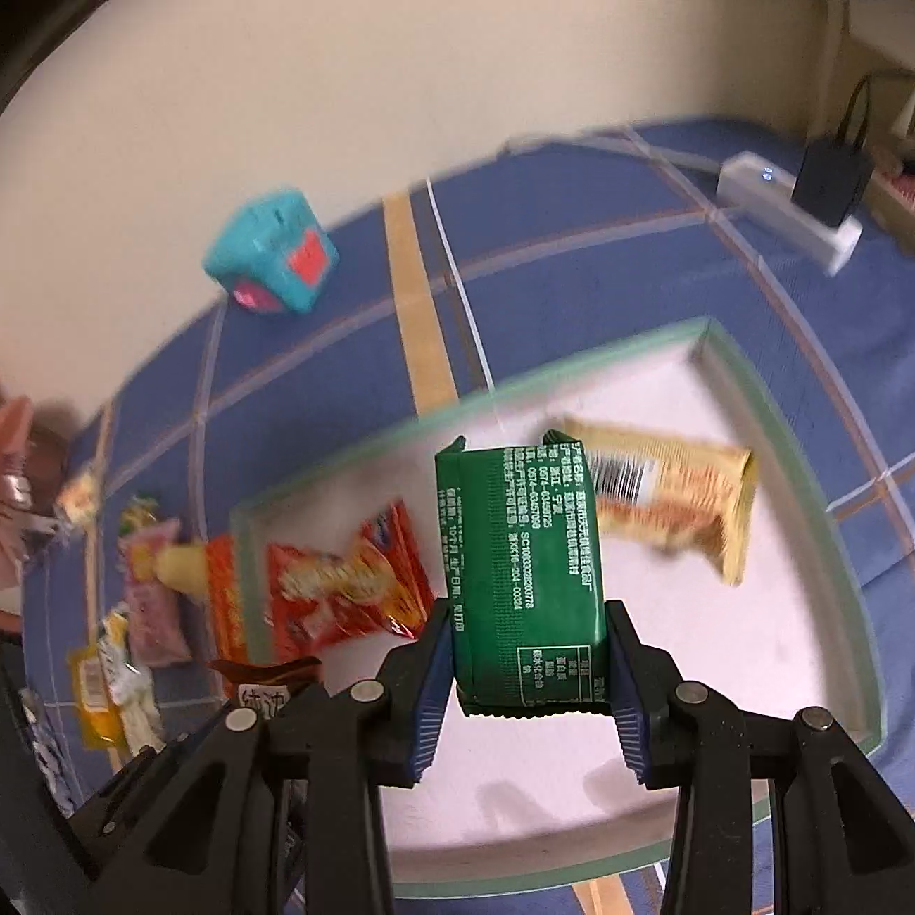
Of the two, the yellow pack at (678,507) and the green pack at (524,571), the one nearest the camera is the green pack.
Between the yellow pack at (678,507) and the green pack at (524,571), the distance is 3.3 inches.
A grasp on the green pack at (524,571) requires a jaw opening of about 1.5 inches.
